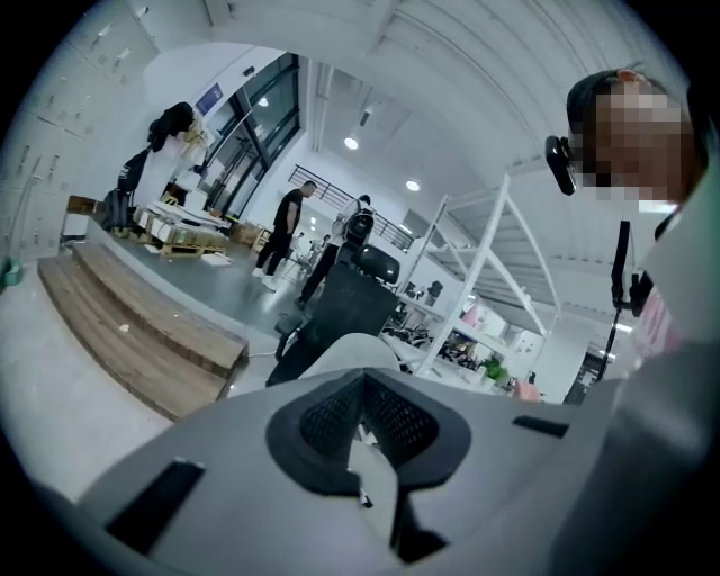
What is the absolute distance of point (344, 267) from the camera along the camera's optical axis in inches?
42.69

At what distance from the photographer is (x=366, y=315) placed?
1.082 meters

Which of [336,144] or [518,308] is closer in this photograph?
[518,308]

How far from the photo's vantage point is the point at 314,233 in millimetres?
6167

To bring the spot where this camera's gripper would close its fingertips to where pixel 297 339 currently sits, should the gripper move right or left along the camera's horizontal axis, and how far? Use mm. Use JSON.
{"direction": "left", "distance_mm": 429}

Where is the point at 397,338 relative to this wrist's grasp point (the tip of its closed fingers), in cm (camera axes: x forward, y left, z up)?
(140.1, -32.8, -44.1)

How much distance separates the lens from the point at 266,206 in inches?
198.76

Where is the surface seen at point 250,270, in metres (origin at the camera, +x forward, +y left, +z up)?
(2.313, 1.701, 0.221)

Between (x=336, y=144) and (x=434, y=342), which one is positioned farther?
(x=336, y=144)

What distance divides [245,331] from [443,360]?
1730mm

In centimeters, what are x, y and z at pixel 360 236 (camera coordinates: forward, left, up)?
(184.8, 1.0, 54.0)

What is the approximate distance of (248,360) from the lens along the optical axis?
1089 mm

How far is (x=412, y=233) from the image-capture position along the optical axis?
709.7cm

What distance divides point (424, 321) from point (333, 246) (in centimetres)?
335.5

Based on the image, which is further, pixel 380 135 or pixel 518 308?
pixel 380 135

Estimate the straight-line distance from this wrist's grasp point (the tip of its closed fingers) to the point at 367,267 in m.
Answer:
1.005

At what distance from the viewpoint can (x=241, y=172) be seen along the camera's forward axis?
128.20 inches

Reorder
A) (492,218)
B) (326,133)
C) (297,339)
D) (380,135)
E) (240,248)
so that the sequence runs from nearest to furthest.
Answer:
1. (492,218)
2. (297,339)
3. (240,248)
4. (380,135)
5. (326,133)

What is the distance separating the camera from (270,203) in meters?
5.228

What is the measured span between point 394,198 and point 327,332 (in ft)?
22.991

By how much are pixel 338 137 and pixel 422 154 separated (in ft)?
9.933

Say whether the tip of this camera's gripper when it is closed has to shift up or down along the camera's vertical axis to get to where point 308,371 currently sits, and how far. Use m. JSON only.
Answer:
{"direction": "down", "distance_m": 0.209}

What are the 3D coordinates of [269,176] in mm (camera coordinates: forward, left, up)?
(4351, 2868, 3403)

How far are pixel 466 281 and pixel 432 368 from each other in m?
0.630

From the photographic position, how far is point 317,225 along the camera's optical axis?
617.5 cm

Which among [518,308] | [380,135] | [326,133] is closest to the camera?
[518,308]

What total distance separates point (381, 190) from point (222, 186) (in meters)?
5.608
